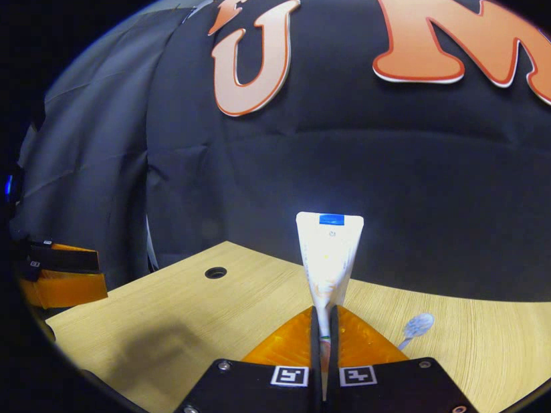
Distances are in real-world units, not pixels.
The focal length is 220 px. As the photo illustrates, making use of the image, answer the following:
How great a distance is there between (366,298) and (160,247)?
0.661 m

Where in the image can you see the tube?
(329, 259)

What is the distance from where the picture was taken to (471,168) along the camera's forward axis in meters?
0.187

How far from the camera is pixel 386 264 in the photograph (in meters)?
0.338

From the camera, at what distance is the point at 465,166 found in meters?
0.193

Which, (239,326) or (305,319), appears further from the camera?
(239,326)

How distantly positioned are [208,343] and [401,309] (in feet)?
1.128

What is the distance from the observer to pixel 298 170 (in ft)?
1.233

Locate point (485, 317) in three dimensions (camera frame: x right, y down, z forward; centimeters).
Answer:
(35.2, 22.1, 18.4)

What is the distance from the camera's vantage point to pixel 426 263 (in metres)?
0.282

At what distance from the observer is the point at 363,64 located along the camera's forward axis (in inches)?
8.77

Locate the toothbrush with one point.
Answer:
(416, 325)

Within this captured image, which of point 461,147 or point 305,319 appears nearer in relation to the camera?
point 305,319

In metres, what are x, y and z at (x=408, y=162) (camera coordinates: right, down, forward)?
(0.179, -0.073, 0.247)

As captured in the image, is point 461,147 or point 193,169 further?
point 193,169

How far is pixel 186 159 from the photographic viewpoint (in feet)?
1.803

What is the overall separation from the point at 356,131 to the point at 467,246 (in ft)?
0.871

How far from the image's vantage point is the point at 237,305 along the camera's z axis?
37.7cm

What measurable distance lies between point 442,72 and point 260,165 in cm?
37.1
